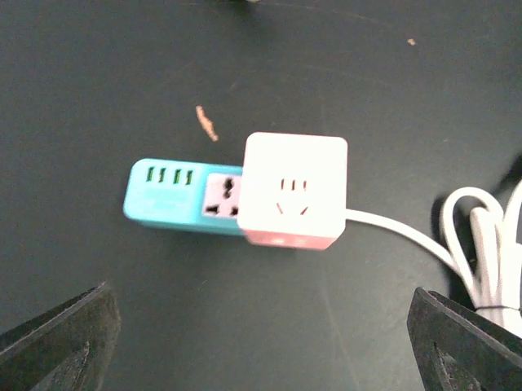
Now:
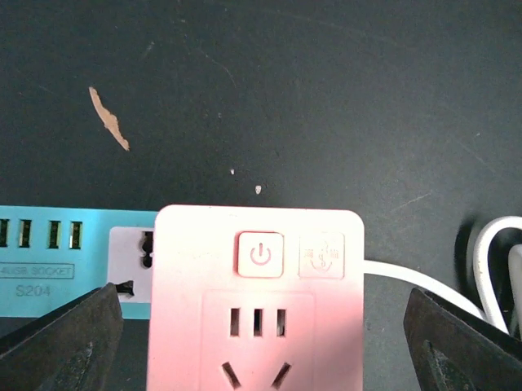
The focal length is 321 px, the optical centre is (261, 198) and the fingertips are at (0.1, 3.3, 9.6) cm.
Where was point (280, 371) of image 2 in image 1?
[303, 210]
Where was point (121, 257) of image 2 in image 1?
[213, 191]
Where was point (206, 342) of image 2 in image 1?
[268, 192]
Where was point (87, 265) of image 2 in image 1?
[194, 194]
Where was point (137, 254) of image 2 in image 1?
[222, 190]
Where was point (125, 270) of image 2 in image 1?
[215, 198]
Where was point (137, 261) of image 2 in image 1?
[222, 194]
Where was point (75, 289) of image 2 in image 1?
[187, 207]
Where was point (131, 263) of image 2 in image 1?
[219, 195]
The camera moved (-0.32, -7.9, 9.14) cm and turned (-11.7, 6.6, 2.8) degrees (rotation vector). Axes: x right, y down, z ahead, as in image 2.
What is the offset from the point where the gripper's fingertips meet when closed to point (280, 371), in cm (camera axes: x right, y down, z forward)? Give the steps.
Match in image 1: (303, 210)
Lens distortion: small
With the camera's turn undone = (303, 210) rotated by (11.7, -6.6, -2.8) degrees = (265, 143)
Shift in y = 143 - 371 = -228 px
Pixels from centre = 143 - 198 = -55 px
Depth = (focal length · move down - pixels from centre · move ahead) / shift = (321 · (-7.9) - (-55) · 9.14) / (-228) = (-2535.9 - (-502.7)) / (-228) = -2033.2 / (-228) = 8.9 cm
Right of the camera = (x - centre x) · depth / focal length = (280 - 261) · 8.9 / 321 = 0.5 cm
Down from the camera = (y - centre y) · depth / focal length = (371 - 198) · 8.9 / 321 = 4.8 cm
From the fingertips = (right, down, depth) - fingertips = (0.5, 4.8, 8.9) - (0.1, 3.3, 9.6) = (0.4, 1.5, -0.7) cm
Would closing now pinch that exact spot? maybe
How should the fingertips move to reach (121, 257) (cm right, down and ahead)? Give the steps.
Match in image 1: (213, 191)
Lens distortion: small
With the camera's turn undone = (213, 191) rotated by (11.7, -6.6, -2.8) degrees = (171, 127)
Shift in y = 127 - 257 = -130 px
Pixels from centre = 127 - 198 = -71 px
Depth = (focal length · move down - pixels from centre · move ahead) / shift = (321 · (-7.9) - (-71) · 9.14) / (-130) = (-2535.9 - (-648.94)) / (-130) = -1886.96 / (-130) = 14.5 cm
Right of the camera = (x - centre x) · depth / focal length = (121 - 261) · 14.5 / 321 = -6.3 cm
Down from the camera = (y - centre y) · depth / focal length = (257 - 198) · 14.5 / 321 = 2.7 cm
From the fingertips = (right, down, depth) - fingertips = (-6.3, 2.7, 14.5) - (0.1, 3.3, 9.6) = (-6.4, -0.6, 4.9) cm
Would closing now pinch that exact spot? no
